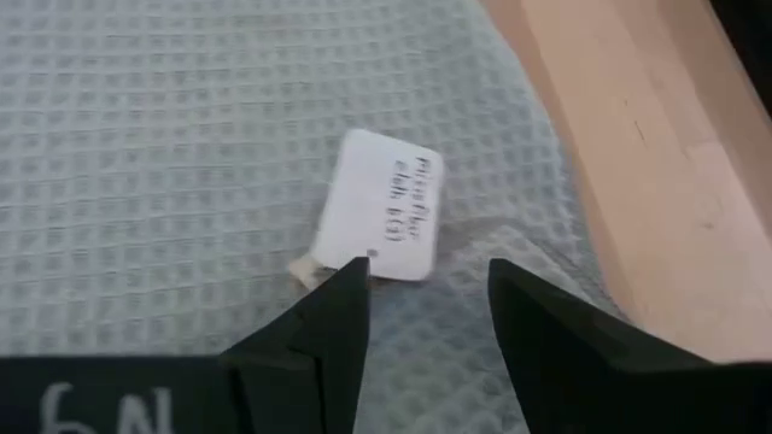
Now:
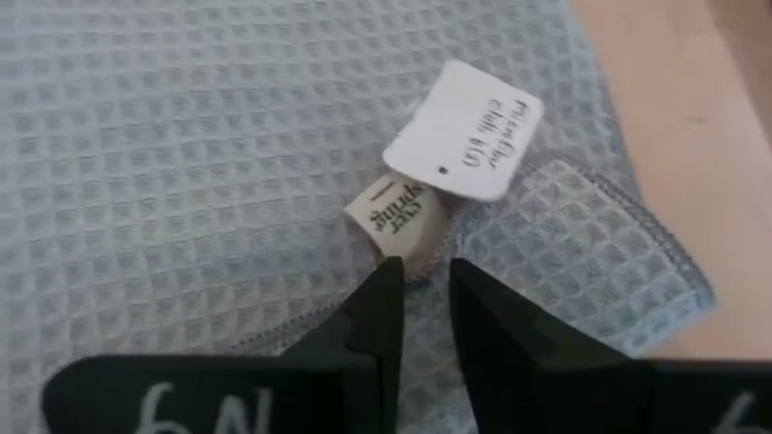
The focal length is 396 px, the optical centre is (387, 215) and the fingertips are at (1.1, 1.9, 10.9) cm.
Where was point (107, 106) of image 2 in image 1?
[86, 179]
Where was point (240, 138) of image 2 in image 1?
[209, 213]
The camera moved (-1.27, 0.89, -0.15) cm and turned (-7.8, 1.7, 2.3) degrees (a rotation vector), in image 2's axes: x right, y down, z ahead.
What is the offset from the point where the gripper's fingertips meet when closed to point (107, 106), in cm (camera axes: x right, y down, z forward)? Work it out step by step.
Match in image 1: (86, 179)
Lens distortion: small
Without the rotation = (86, 179) rotated by (7.8, -1.7, -2.3) degrees = (58, 135)
Disparity in x = 58 − 107 = -49 px
Pixels from centre = 58 − 387 = -329 px
Depth = (focal length × move right − pixels from centre × move ahead) ÷ disparity = (396 × (-1.27) − (-329) × (-0.15)) ÷ (-49) = (-502.92 − 49.35) ÷ (-49) = -552.27 ÷ (-49) = 11.3 cm
Right of the camera = (x − centre x) × depth ÷ focal length = (107 − 387) × 11.3 ÷ 396 = -8.0 cm
Down from the camera = (y − centre y) × depth ÷ focal length = (106 − 215) × 11.3 ÷ 396 = -3.1 cm
From the fingertips = (right, down, depth) − fingertips = (-8.0, -3.1, 11.3) − (1.1, 1.9, 10.9) = (-9.1, -5.0, 0.4) cm
Is that point where the fingertips would close? no
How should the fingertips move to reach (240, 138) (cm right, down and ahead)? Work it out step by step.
Match in image 1: (209, 213)
Lens distortion: small
Without the rotation = (209, 213) rotated by (7.8, -1.7, -2.3) degrees = (192, 166)
Disparity in x = 192 − 240 = -48 px
Pixels from centre = 192 − 387 = -195 px
Depth = (focal length × move right − pixels from centre × move ahead) ÷ disparity = (396 × (-1.27) − (-195) × (-0.15)) ÷ (-48) = (-502.92 − 29.25) ÷ (-48) = -532.17 ÷ (-48) = 11.1 cm
Right of the camera = (x − centre x) × depth ÷ focal length = (240 − 387) × 11.1 ÷ 396 = -4.1 cm
Down from the camera = (y − centre y) × depth ÷ focal length = (138 − 215) × 11.1 ÷ 396 = -2.2 cm
From the fingertips = (right, down, depth) − fingertips = (-4.1, -2.2, 11.1) − (1.1, 1.9, 10.9) = (-5.2, -4.1, 0.2) cm
Is that point where the fingertips would close? no
